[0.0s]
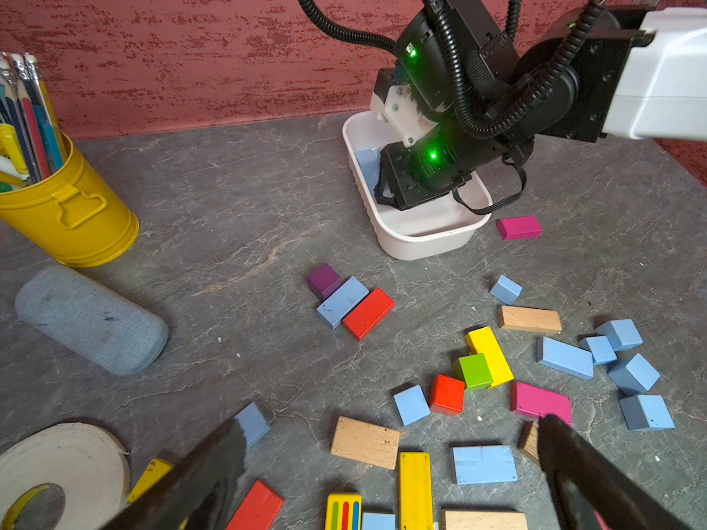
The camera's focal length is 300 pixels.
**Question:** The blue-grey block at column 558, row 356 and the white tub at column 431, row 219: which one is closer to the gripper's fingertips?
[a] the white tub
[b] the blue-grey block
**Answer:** b

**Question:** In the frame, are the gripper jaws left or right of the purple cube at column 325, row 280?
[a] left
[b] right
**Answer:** b

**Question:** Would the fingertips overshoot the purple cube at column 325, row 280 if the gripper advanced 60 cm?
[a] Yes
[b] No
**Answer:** a

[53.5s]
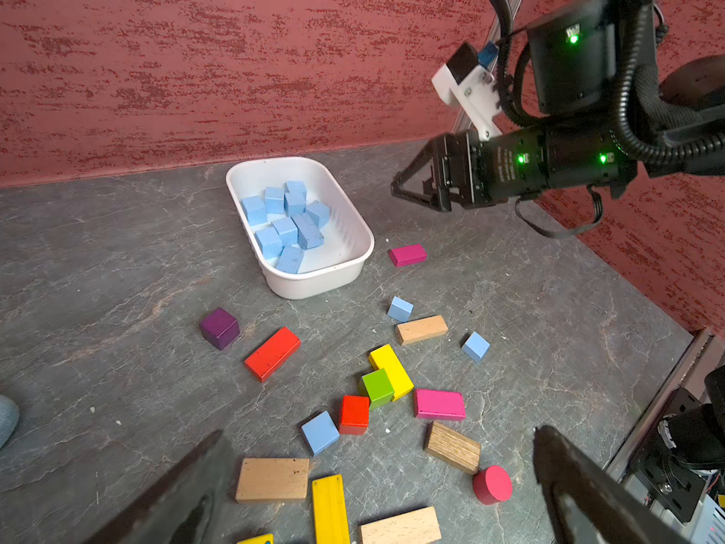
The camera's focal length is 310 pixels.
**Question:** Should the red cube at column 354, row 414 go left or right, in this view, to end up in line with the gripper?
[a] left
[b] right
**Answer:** b

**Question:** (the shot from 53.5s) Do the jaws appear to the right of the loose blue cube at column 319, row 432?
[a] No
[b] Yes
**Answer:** b

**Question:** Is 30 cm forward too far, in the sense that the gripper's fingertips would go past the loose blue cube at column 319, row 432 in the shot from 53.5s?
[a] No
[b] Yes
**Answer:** b

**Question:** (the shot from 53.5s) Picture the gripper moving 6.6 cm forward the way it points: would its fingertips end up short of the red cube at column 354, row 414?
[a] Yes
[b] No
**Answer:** a

